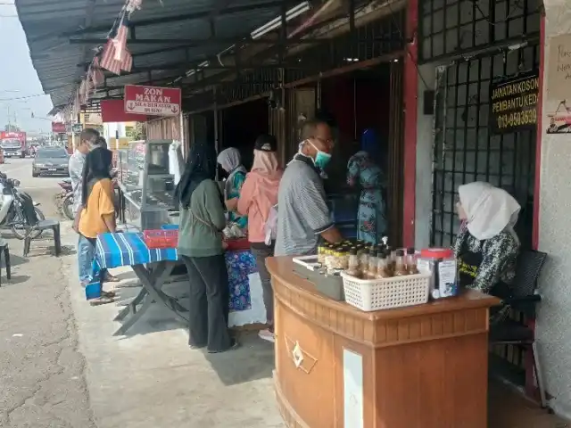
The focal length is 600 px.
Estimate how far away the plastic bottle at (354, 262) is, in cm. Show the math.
Edge pixels: (353, 247), (353, 276)
Physical span ≈ 14.1 cm
Span in pixels = 276 - 247 = 29 px
Depth = focal length · physical span / span in pixels = 600 · 14.1 / 29 = 291.7 cm
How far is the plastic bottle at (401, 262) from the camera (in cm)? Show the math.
Edge pixels: (400, 248), (400, 275)
Physical span ≈ 12.9 cm
Span in pixels = 275 - 248 = 27 px
Depth = focal length · physical span / span in pixels = 600 · 12.9 / 27 = 286.7 cm
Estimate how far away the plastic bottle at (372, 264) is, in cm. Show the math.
Edge pixels: (373, 250), (370, 279)
Physical span ≈ 13.7 cm
Span in pixels = √((373 - 370)² + (279 - 250)²) = 29 px
Depth = focal length · physical span / span in pixels = 600 · 13.7 / 29 = 283.4 cm
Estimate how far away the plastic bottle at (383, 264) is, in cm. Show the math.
Edge pixels: (382, 252), (380, 278)
Physical span ≈ 12.1 cm
Span in pixels = √((382 - 380)² + (278 - 252)²) = 26 px
Depth = focal length · physical span / span in pixels = 600 · 12.1 / 26 = 279.2 cm
